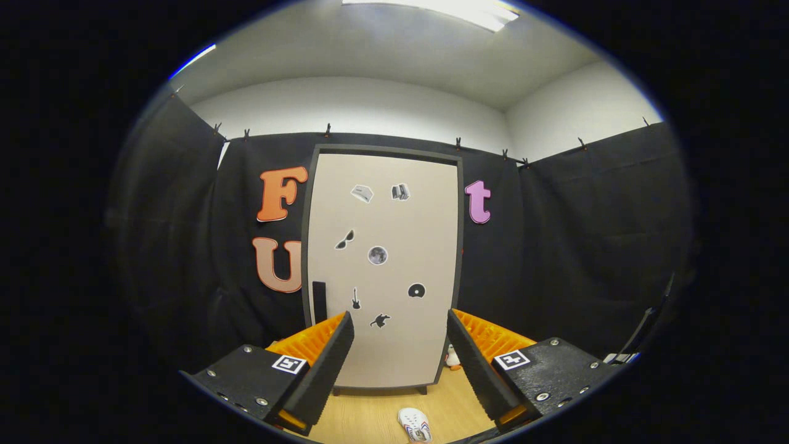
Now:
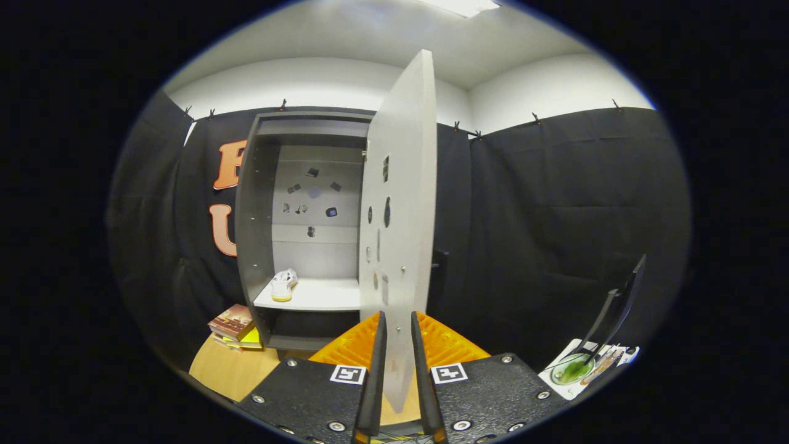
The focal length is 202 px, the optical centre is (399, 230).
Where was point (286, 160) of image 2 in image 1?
hidden
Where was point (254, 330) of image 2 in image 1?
hidden
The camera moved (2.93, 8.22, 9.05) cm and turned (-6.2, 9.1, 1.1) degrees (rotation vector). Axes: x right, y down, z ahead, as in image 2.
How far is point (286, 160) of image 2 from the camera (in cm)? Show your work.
In image 1: hidden, so can't triangulate
Estimated depth ~ 68.7 cm
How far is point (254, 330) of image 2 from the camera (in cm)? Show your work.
In image 1: hidden, so can't triangulate
Estimated depth ~ 58.5 cm
